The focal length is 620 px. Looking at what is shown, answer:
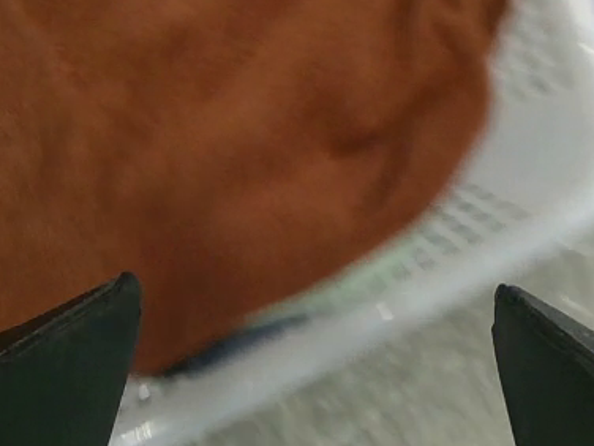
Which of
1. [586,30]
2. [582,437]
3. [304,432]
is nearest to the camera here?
[582,437]

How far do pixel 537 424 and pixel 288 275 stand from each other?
10.8cm

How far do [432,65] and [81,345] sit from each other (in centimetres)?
14.9

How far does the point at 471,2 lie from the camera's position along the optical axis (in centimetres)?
21.4

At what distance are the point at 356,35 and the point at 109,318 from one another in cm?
12.6

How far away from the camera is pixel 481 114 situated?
8.14 inches

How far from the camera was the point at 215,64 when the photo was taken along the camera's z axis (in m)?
0.196

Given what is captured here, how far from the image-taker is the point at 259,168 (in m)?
0.201

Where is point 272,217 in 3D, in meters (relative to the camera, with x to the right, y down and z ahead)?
(-0.008, -0.002, 0.203)

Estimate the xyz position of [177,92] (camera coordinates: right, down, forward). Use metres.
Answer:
(-0.037, -0.041, 0.195)

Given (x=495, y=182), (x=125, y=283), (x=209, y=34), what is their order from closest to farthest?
(x=125, y=283) < (x=209, y=34) < (x=495, y=182)

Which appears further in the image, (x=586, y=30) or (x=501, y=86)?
(x=501, y=86)

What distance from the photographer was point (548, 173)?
23.5 centimetres

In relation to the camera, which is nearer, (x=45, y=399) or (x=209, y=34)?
(x=45, y=399)

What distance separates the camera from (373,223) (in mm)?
210

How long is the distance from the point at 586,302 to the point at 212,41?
10.33 inches

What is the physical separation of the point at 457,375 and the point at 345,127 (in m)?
0.187

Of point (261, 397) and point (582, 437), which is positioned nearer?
point (582, 437)

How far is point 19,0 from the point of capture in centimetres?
19.0

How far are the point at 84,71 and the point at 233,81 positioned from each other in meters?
0.045

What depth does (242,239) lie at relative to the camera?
0.664ft

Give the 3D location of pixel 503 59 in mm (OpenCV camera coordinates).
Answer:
(84, -66, 245)

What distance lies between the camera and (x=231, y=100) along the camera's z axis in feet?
0.646
